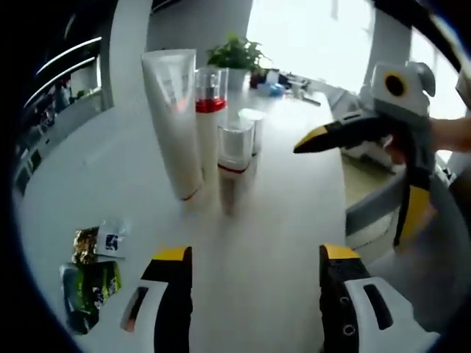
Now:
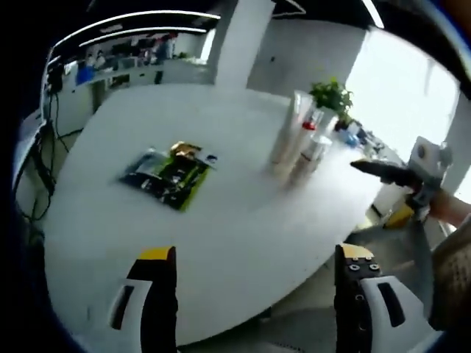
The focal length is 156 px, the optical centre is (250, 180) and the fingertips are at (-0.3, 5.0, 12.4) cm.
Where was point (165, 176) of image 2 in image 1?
[90, 307]
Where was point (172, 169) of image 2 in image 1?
[89, 290]
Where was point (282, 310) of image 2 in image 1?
out of view
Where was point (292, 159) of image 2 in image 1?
[212, 173]
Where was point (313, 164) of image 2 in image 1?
[250, 168]
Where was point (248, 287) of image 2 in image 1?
out of view
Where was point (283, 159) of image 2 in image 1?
[198, 183]
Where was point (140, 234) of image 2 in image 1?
out of view
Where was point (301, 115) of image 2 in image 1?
[189, 95]
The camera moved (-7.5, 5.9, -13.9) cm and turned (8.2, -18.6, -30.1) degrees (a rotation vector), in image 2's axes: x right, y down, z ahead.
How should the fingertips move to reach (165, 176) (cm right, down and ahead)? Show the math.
Same point in image 1: (90, 307)
Lens distortion: too large to triangulate
Depth ≈ 24.9 cm
Right of the camera ≈ -15.2 cm
Down from the camera ≈ -0.8 cm
From the fingertips = (right, down, depth) − fingertips = (-15.2, -0.8, 24.9) − (-0.3, 5.0, 12.4) = (-14.9, -5.8, 12.5) cm
Between the fingers? no
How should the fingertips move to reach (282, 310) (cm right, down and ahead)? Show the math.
Same point in image 1: out of view, so can't triangulate
Depth ≈ 14.9 cm
Right of the camera ≈ 4.2 cm
Down from the camera ≈ 17.1 cm
From the fingertips = (right, down, depth) − fingertips = (4.2, 17.1, 14.9) − (-0.3, 5.0, 12.4) = (4.5, 12.1, 2.5) cm
Between the fingers? no
